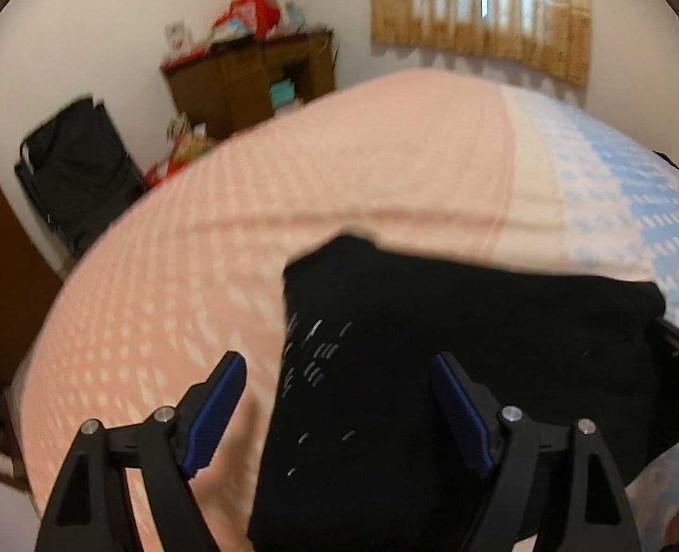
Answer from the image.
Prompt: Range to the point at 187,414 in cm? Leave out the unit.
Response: 6.9

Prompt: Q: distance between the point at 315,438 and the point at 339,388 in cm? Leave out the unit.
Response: 2.5

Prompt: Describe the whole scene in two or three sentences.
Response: A gripper with dark blue pads reaches over a bed covered with a pink, cream and blue patterned sheet, where a piece of black fabric with small white marks lies. Behind the bed are a brown wooden desk piled with items and a black folded chair-like object against a pale wall. A yellowish patterned curtain hangs at the top of the view.

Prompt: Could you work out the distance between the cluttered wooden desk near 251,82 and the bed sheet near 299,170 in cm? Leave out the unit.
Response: 154.0

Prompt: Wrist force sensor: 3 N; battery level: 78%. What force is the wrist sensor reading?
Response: 3 N

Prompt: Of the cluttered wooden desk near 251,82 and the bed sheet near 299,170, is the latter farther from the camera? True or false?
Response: false

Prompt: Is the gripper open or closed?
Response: It is open.

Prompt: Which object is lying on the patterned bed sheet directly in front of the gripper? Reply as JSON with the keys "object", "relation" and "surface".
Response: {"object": "black cloth", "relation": "on", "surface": "bed sheet"}

